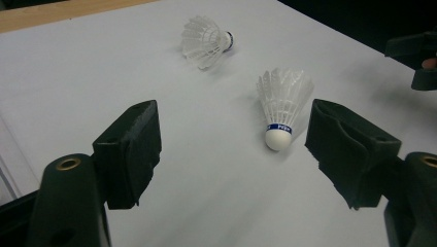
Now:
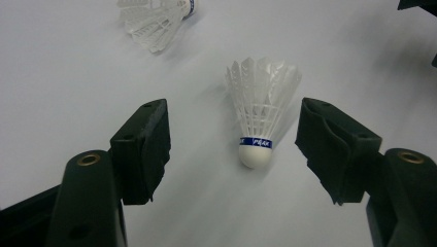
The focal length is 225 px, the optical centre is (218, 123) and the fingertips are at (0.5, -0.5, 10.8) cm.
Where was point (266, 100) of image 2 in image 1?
[288, 97]
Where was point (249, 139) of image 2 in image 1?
[275, 125]
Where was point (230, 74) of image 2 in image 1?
[261, 81]
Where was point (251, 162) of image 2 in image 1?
[275, 143]
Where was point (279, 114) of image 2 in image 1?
[297, 111]
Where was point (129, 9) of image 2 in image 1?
[188, 39]
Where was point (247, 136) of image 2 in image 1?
[273, 123]
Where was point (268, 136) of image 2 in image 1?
[289, 124]
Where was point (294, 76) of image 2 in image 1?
[308, 84]
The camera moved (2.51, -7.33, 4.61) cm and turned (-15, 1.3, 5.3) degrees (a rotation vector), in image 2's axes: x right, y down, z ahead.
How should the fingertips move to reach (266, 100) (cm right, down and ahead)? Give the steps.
Match in image 1: (288, 97)
Lens distortion: small
Without the rotation = (288, 97) rotated by (15, -1.3, -5.3) degrees = (282, 28)
Shift in y = 28 - 100 = -72 px
Pixels from centre = 28 - 123 = -95 px
Depth = (focal length * move down - pixels from centre * move ahead) / shift = (225 * (-7.33) - (-95) * 4.61) / (-72) = (-1649.25 - (-437.95)) / (-72) = -1211.3 / (-72) = 16.8 cm
Right of the camera = (x - centre x) * depth / focal length = (266 - 218) * 16.8 / 225 = 3.6 cm
Down from the camera = (y - centre y) * depth / focal length = (100 - 123) * 16.8 / 225 = -1.7 cm
Offset = (right, down, depth) - fingertips = (3.6, -1.7, 16.8) - (0.5, -0.5, 10.8) = (3.1, -1.2, 6.0) cm
Between the fingers? no
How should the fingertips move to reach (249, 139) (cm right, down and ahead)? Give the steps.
Match in image 1: (275, 125)
Lens distortion: small
Without the rotation = (275, 125) rotated by (15, -1.3, -5.3) degrees = (269, 60)
Shift in y = 60 - 139 = -79 px
Pixels from centre = 60 - 123 = -63 px
Depth = (focal length * move down - pixels from centre * move ahead) / shift = (225 * (-7.33) - (-63) * 4.61) / (-79) = (-1649.25 - (-290.43)) / (-79) = -1358.82 / (-79) = 17.2 cm
Right of the camera = (x - centre x) * depth / focal length = (249 - 218) * 17.2 / 225 = 2.4 cm
Down from the camera = (y - centre y) * depth / focal length = (139 - 123) * 17.2 / 225 = 1.2 cm
Offset = (right, down, depth) - fingertips = (2.4, 1.2, 17.2) - (0.5, -0.5, 10.8) = (1.9, 1.7, 6.4) cm
Between the fingers? no
